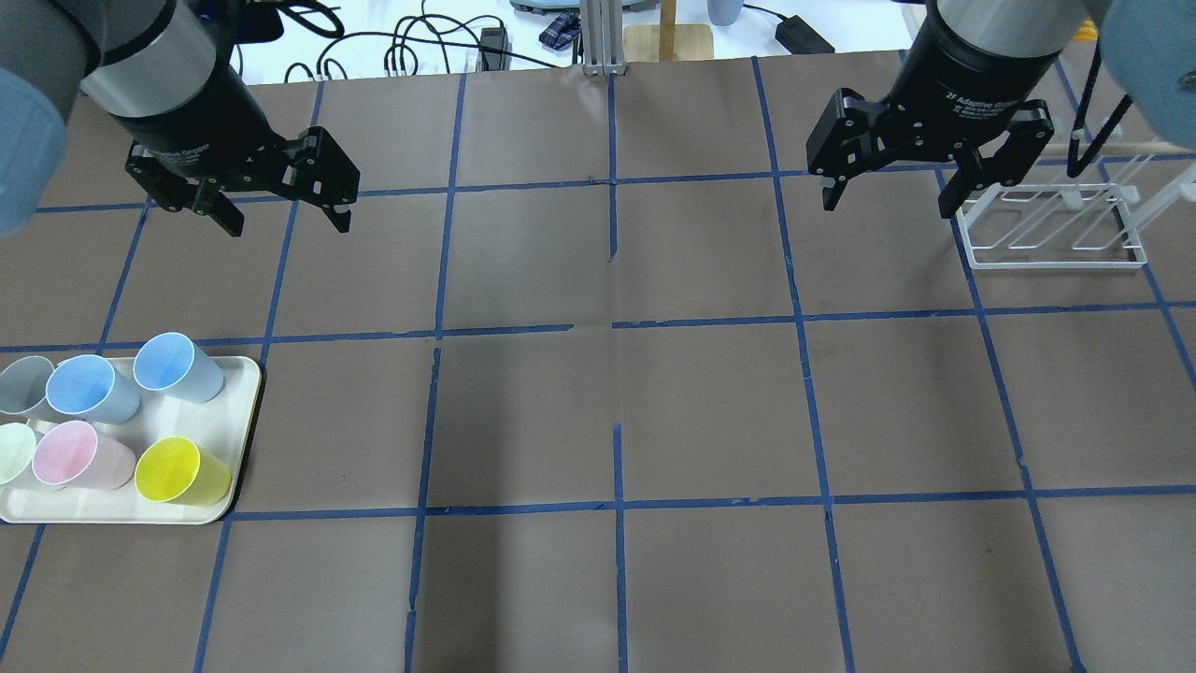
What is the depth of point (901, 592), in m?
0.730
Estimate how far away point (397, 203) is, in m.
0.990
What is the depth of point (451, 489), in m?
0.804
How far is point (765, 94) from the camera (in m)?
1.035
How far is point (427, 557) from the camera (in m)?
0.771
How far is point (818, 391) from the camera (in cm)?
83.0
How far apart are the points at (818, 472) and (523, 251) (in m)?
0.495
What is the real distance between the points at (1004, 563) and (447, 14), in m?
1.271
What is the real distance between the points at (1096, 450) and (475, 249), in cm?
83.6
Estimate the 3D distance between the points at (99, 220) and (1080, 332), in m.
1.412
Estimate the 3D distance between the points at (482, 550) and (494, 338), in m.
0.274
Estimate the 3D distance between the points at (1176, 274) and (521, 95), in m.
0.965
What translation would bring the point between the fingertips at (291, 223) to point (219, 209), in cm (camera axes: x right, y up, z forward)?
-4.5, 0.6, -2.8
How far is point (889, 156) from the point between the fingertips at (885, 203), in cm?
7.9
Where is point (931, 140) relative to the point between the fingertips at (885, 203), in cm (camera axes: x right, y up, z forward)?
-0.5, 2.6, -8.2
